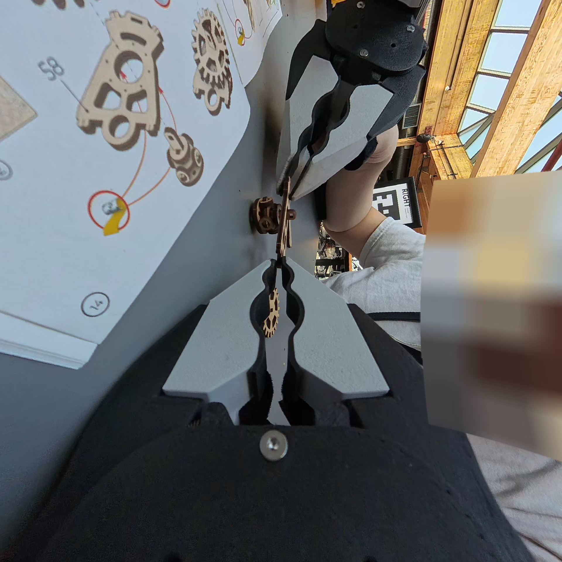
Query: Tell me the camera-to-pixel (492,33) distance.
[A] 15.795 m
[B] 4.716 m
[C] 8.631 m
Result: B
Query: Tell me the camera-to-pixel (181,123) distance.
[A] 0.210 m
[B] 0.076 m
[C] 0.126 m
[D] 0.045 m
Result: B
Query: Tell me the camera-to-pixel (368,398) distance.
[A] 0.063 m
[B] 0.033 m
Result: A
